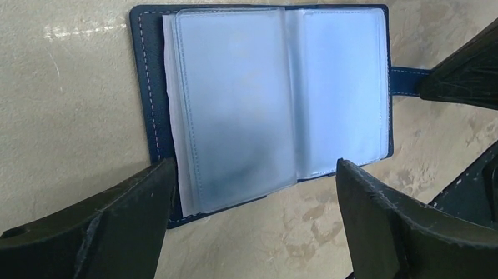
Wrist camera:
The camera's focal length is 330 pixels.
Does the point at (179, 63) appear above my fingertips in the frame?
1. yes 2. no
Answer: 1
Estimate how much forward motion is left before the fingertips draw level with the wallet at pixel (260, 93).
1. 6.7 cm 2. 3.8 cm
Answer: 2
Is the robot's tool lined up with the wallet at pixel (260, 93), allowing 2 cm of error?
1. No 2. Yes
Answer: 2
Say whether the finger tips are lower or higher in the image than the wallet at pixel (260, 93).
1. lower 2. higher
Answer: 1
